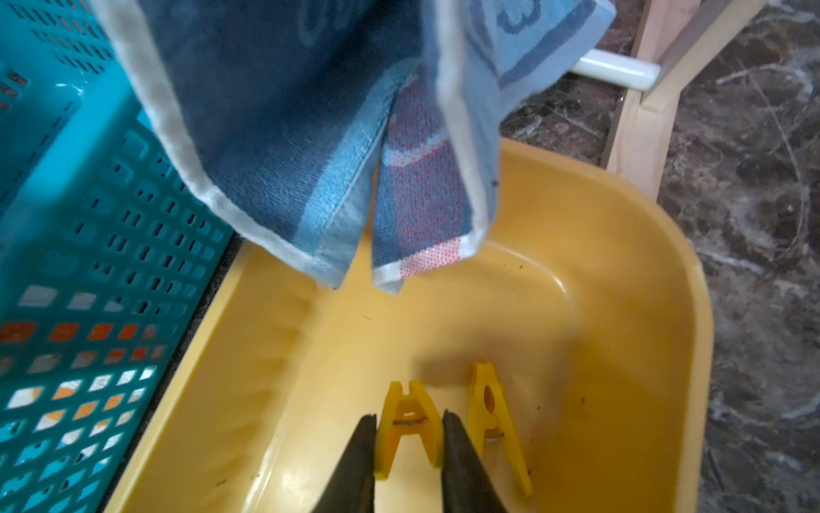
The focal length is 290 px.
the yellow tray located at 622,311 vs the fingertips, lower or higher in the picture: Higher.
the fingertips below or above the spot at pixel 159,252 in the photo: Below.
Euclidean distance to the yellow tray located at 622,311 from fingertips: 10 centimetres.
